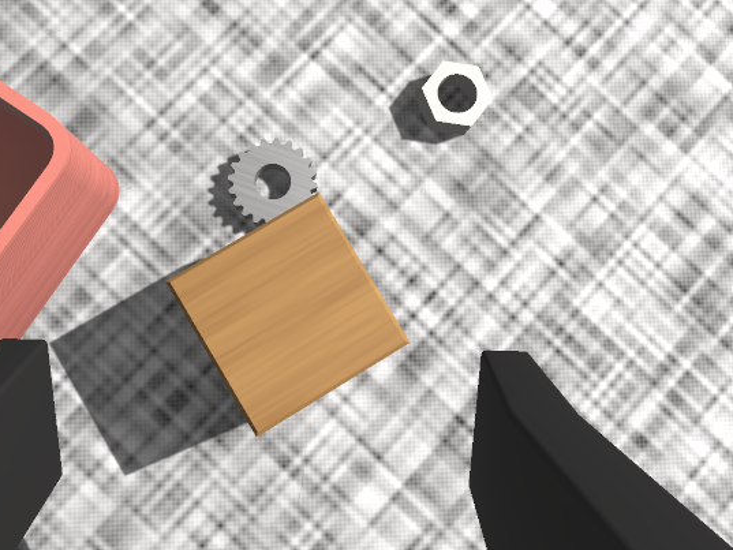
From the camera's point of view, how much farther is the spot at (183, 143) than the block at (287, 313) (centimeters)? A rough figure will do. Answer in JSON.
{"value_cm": 4}

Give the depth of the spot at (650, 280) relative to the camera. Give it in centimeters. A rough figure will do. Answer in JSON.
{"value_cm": 23}

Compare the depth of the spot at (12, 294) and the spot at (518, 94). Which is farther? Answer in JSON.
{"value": "spot at (518, 94)"}

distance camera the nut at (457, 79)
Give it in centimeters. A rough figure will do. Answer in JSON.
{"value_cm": 22}

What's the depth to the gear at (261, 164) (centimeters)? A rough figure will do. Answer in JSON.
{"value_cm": 21}

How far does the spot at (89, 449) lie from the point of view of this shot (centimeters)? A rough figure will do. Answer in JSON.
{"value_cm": 21}

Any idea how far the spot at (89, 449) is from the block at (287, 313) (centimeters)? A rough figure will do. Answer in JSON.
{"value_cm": 8}

